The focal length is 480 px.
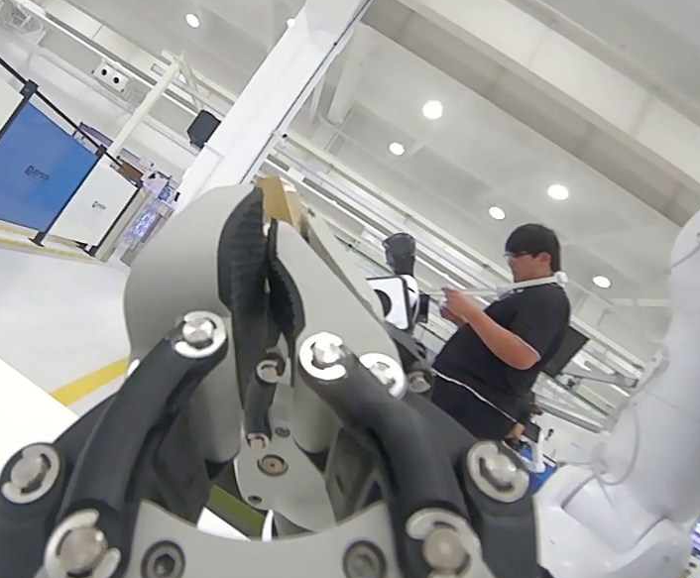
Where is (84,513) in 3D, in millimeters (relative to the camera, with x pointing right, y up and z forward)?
(-41, -35, 72)

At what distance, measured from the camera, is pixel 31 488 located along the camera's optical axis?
77 mm

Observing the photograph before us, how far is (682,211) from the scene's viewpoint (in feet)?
18.845

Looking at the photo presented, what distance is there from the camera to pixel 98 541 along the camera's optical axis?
0.068m

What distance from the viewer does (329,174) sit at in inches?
276.81

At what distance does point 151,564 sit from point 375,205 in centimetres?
727.4

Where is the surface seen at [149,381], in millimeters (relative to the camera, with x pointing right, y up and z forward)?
(-40, -19, 93)

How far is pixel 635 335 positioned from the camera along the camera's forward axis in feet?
24.347

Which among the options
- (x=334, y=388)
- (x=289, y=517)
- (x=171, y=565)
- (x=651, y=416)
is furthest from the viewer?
(x=651, y=416)

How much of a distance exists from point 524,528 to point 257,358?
7.6cm

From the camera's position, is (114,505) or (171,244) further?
(171,244)

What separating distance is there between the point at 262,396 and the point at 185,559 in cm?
6.8

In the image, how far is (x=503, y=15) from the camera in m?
5.071

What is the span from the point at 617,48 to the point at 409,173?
296.5 centimetres

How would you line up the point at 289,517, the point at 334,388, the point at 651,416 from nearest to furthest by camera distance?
1. the point at 334,388
2. the point at 289,517
3. the point at 651,416

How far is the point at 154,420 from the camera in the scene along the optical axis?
0.287ft

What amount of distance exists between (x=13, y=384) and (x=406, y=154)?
6934 millimetres

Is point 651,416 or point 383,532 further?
point 651,416

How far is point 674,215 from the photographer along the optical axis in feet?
19.007

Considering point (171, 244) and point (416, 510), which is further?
point (171, 244)

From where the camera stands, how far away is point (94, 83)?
6151 millimetres

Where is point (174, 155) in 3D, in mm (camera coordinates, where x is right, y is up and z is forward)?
(-2513, 1907, 6392)
